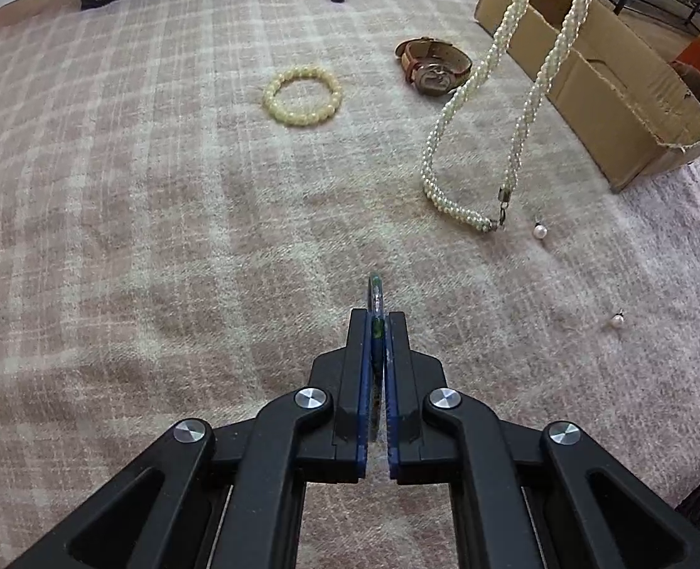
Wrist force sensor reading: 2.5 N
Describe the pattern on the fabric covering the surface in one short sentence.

The fabric has a plaid pattern of pale crossing stripes.

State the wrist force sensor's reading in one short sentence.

The wrist force sensor reads 2.5 N.

What's the spatial distance between the brown-strap watch at pixel column 434, row 66 and the cardboard box at pixel column 593, row 79? I need it in centimetres.

13.1cm.

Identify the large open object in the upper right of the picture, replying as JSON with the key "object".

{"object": "cardboard box"}

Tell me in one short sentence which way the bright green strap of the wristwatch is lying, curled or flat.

The watch strap is brown rather than bright green, and it is curled.

